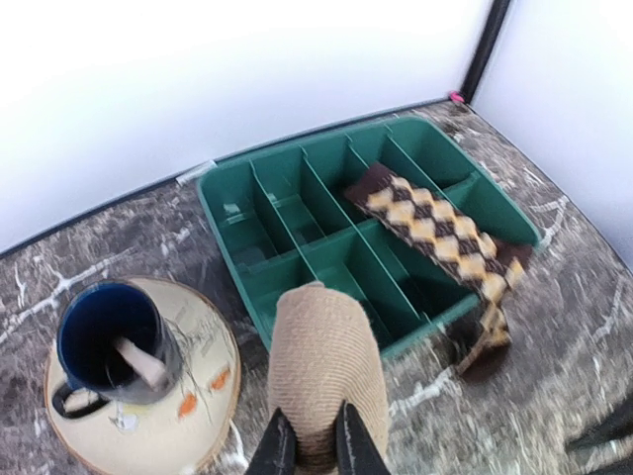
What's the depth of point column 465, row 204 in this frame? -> Around 395 millimeters.
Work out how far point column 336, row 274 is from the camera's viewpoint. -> Around 362 millimeters.
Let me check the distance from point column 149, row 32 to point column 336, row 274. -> Around 335 millimeters.
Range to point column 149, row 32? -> Around 289 millimeters.
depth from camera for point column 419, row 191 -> Around 347 millimeters.
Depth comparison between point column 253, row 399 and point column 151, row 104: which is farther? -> Point column 151, row 104.
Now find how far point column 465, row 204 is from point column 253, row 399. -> Around 331 millimeters.
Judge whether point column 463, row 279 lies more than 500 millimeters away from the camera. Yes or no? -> No.
